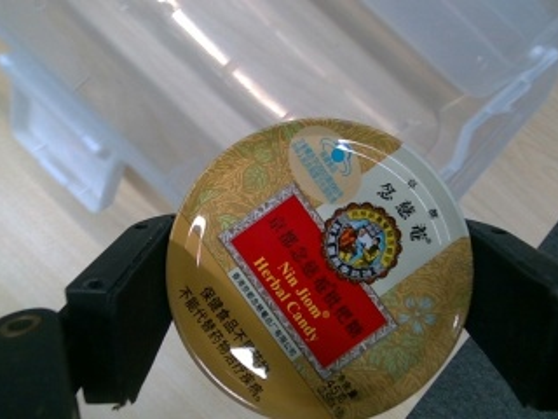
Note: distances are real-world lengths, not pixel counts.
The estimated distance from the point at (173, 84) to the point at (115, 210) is 9.8 centimetres.
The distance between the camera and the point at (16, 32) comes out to 26.5 centimetres.
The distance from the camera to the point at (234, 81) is 27.3 centimetres.
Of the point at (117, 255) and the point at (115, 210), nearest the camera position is the point at (117, 255).
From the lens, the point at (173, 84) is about 26.9 centimetres away.
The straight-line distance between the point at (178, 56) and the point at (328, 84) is 11.1 centimetres.
